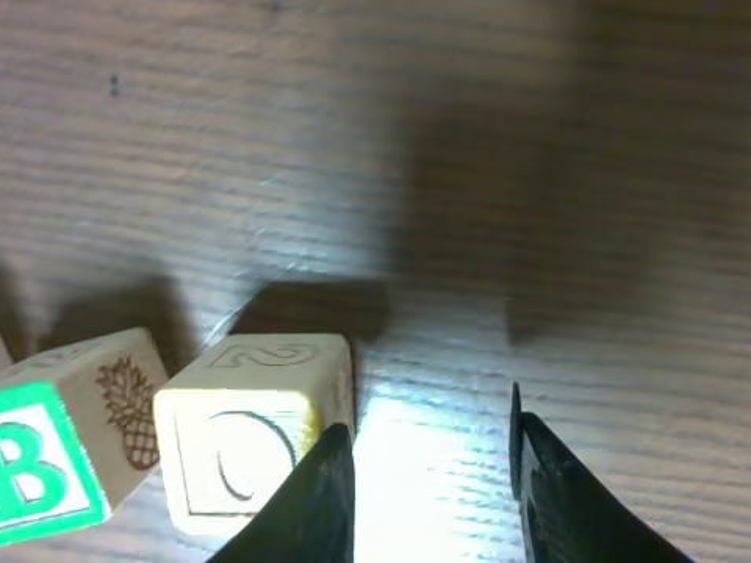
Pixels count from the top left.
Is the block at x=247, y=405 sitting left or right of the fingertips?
left

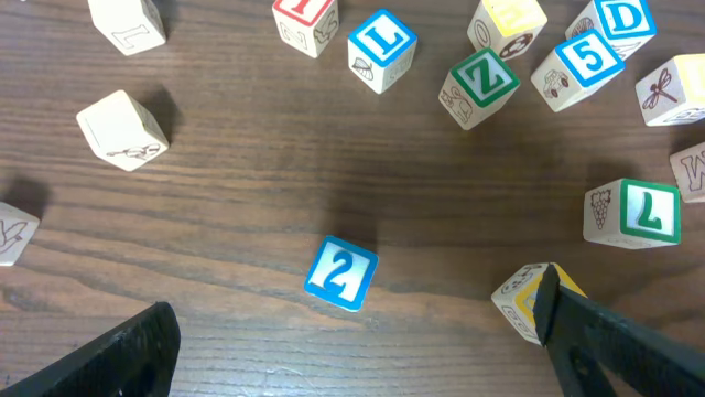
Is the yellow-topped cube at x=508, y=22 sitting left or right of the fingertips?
right

